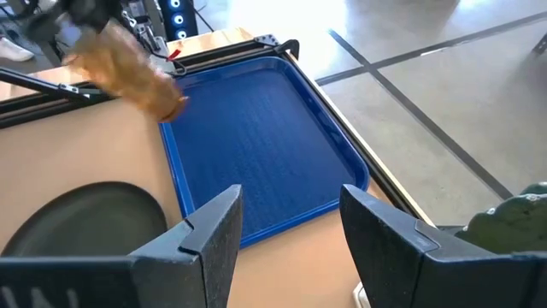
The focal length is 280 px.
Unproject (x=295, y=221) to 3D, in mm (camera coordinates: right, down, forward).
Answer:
(40, 117, 479)

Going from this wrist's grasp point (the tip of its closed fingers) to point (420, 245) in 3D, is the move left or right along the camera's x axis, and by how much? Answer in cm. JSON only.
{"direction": "right", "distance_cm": 2.3}

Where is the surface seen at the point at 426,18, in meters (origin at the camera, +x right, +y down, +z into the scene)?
(1.520, -1.316, 2.695)

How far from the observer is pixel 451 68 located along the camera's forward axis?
2.218 meters

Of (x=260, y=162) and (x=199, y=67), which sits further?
(x=199, y=67)

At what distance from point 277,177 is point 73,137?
1.503 ft

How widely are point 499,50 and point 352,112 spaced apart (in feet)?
5.245

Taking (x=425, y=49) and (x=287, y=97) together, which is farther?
(x=425, y=49)

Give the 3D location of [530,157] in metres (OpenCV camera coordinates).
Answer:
(1.615, 0.031, 1.717)

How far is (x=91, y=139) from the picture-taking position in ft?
1.984

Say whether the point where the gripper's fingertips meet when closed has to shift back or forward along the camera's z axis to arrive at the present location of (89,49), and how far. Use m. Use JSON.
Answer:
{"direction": "forward", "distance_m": 0.243}

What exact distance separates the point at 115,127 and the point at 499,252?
0.684 metres

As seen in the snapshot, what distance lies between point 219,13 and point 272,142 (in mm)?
2576

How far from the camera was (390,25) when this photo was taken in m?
2.609

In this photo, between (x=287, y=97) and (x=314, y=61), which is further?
(x=314, y=61)

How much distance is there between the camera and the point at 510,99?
2.016m

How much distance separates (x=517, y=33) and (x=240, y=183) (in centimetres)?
322.6

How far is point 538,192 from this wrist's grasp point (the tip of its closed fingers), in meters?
0.180

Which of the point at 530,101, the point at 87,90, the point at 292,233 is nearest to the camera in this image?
the point at 292,233

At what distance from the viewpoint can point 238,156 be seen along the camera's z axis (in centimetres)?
58.1

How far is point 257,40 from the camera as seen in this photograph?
80.8 cm

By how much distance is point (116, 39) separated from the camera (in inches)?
14.60

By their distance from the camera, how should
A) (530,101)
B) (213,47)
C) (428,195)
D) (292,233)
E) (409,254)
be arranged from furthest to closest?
(530,101) → (428,195) → (213,47) → (292,233) → (409,254)

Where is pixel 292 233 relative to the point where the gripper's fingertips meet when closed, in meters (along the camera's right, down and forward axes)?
(0.026, 0.123, 0.382)

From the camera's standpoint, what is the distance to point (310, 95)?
0.673 metres

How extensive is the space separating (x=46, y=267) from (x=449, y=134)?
2.152 metres

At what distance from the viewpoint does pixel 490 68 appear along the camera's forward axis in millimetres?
2219
